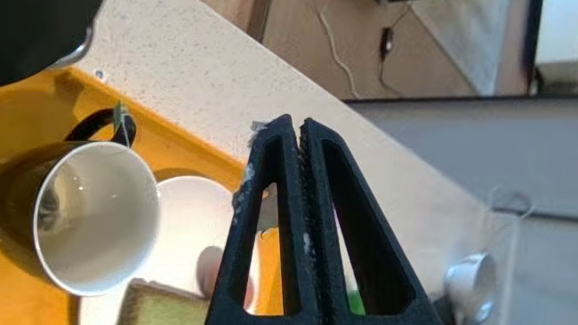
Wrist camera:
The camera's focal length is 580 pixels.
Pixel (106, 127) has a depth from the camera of 42.1 centimeters.
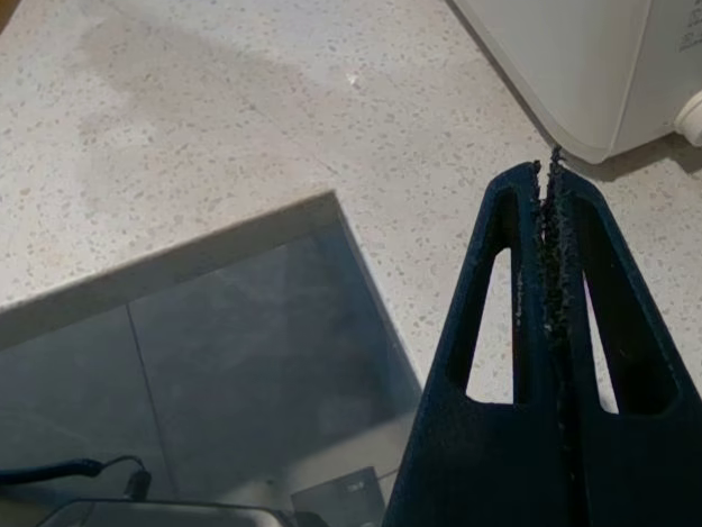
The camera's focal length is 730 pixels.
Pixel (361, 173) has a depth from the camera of 39.9 centimeters.
